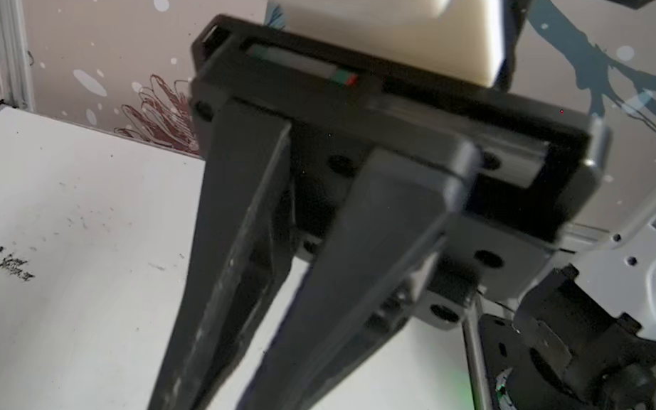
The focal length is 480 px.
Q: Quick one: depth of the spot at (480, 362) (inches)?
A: Around 22.0 in.
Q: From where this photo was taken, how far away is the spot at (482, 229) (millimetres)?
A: Somewhere near 133 mm.
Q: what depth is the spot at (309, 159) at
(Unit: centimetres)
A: 12.6 cm, roughly.
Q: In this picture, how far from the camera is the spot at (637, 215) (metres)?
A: About 0.425 m from the camera.
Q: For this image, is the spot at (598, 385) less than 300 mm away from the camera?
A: no
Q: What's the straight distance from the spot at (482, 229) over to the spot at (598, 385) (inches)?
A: 14.0 in
